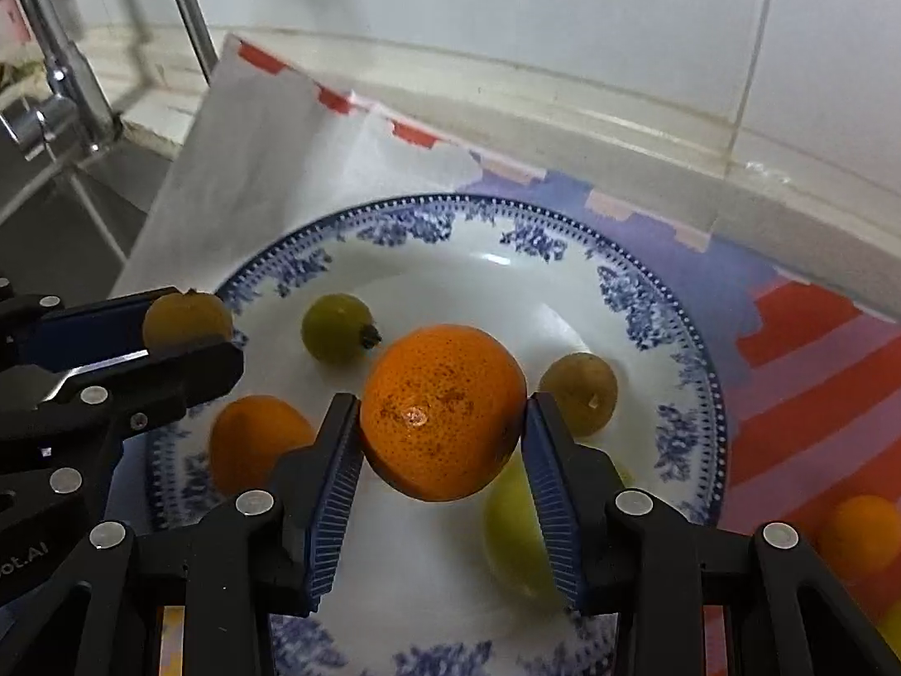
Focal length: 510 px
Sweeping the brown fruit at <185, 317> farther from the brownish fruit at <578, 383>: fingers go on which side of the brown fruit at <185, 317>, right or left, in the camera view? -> Right
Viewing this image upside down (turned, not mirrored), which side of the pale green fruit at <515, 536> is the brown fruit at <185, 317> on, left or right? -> Right
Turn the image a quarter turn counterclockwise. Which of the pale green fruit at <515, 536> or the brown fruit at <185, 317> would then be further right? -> The pale green fruit
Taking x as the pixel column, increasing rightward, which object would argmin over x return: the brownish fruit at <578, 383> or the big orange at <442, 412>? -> The big orange
